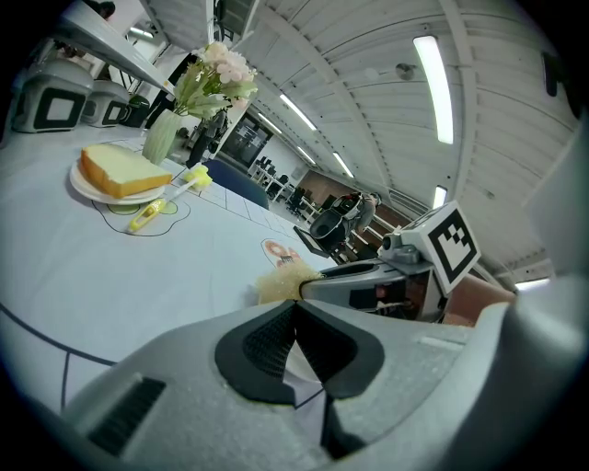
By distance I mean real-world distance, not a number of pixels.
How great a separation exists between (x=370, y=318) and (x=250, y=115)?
5.787 m

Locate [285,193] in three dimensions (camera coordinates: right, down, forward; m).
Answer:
(-0.285, -1.275, 4.515)

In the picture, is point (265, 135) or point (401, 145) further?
point (265, 135)

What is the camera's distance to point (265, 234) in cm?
34.2

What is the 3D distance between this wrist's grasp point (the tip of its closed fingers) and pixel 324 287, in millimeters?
30

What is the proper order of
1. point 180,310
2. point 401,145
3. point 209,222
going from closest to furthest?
point 180,310 → point 209,222 → point 401,145

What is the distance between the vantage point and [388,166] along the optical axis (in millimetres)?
2893

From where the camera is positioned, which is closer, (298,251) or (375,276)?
(375,276)

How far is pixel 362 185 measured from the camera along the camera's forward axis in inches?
169.34

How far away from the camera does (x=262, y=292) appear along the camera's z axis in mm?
159

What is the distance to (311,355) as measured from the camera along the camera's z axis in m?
0.078

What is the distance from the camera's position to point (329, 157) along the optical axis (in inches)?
168.22

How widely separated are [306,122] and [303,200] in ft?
7.352

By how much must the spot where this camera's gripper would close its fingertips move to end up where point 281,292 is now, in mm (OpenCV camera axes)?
(-23, 18, 42)

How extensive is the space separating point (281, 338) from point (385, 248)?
0.158 m

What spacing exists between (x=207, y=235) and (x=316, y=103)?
3883 mm

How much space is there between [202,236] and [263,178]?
482.4 centimetres

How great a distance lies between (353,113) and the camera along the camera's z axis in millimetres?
2002

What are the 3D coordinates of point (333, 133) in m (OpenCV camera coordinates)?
(1.088, -2.723, 3.309)

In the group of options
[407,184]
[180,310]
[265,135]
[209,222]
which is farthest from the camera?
[265,135]

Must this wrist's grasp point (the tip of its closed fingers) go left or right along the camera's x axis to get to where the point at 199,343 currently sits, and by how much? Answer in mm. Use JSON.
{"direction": "left", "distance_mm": 50}

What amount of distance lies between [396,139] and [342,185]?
238.6 cm

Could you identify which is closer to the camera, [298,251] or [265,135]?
[298,251]

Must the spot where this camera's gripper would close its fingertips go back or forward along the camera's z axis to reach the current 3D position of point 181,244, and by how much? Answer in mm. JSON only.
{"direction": "forward", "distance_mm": 36}

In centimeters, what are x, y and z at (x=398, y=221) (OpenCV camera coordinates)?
(310.4, -31.8, 359.4)

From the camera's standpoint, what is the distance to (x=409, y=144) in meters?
1.865

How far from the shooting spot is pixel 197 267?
0.139 metres
